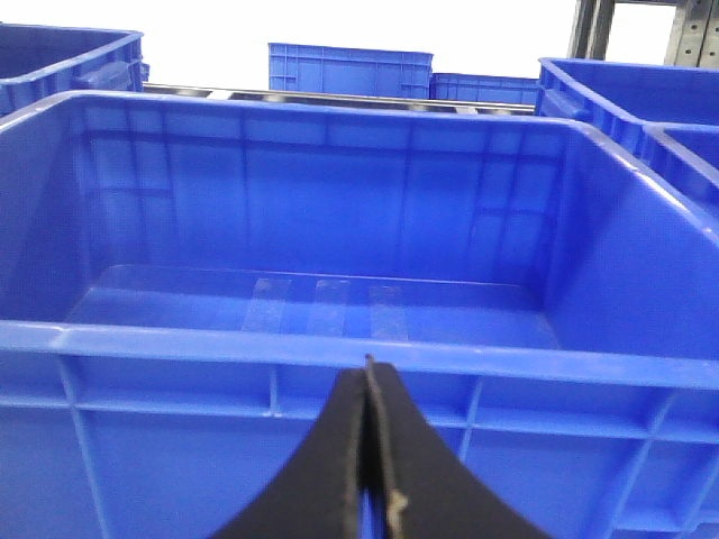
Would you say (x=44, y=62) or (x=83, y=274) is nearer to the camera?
(x=83, y=274)

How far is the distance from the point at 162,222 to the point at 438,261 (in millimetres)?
240

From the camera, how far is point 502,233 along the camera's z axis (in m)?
0.479

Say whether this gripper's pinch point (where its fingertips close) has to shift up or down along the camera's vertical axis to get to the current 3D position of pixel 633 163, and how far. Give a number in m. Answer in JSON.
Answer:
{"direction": "up", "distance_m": 0.093}

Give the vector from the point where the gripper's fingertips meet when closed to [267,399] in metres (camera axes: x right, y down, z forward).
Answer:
(-0.034, 0.018, 0.074)

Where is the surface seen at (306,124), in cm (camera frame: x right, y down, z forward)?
(-4.5, -10.3, 42.6)

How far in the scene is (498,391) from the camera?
0.605 feet

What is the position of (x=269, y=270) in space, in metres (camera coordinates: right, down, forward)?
(-0.084, 0.011, 0.485)

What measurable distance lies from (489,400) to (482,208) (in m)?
0.300

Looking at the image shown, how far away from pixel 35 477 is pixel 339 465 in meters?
0.188

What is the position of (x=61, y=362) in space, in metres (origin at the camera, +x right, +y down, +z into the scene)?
(-0.098, 0.034, 0.179)

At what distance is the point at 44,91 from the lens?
0.466 meters

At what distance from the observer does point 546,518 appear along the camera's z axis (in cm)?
21.7

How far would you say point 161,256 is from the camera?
0.481 meters

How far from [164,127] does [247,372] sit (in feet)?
1.000

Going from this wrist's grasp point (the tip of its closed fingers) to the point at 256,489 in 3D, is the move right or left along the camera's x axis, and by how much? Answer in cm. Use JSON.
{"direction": "left", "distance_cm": 4.2}

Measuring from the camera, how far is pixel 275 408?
18.9 cm

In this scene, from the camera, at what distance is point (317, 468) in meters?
0.077

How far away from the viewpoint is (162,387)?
0.190 m

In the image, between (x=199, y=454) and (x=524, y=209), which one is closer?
(x=199, y=454)

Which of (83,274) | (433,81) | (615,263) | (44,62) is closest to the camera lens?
(615,263)

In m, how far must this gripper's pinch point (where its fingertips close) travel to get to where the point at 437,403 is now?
0.078

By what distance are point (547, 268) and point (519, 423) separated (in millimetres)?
313

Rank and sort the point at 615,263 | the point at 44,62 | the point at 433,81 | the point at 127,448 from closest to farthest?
the point at 127,448 → the point at 615,263 → the point at 44,62 → the point at 433,81

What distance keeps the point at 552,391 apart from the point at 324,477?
131 millimetres

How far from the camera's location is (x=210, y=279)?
47.6 centimetres

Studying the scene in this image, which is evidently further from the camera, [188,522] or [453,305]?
[453,305]
